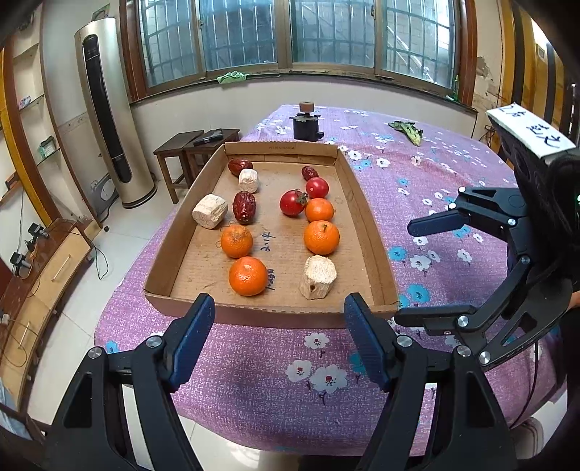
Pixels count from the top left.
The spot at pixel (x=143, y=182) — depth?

164.9 cm or so.

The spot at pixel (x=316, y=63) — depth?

115.7 cm or so.

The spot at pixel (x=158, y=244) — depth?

24.7 cm or so.

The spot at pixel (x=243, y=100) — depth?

132.9 cm or so.

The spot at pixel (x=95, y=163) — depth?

138.2 cm or so.

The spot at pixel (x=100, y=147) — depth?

125.8 cm or so.

